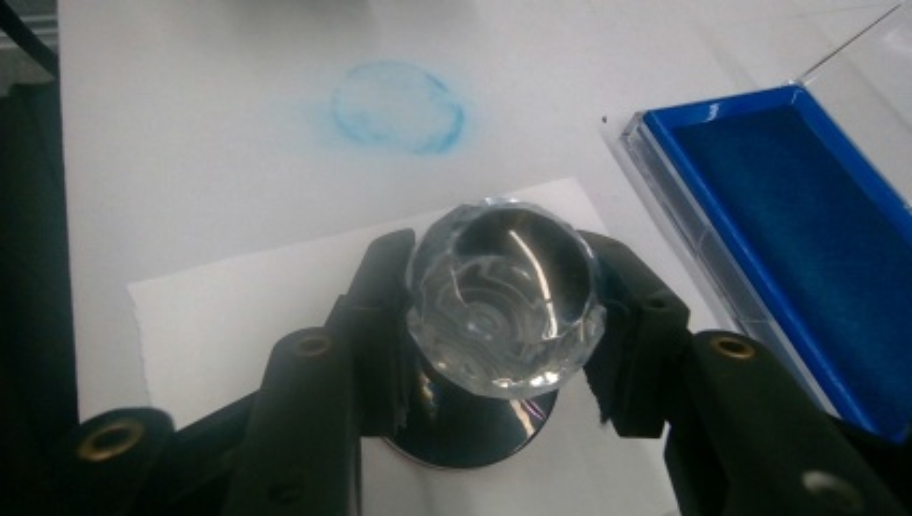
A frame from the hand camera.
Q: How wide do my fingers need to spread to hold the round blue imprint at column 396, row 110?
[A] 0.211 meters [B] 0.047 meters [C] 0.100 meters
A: B
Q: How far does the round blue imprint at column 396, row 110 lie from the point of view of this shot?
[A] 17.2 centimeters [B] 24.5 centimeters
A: A
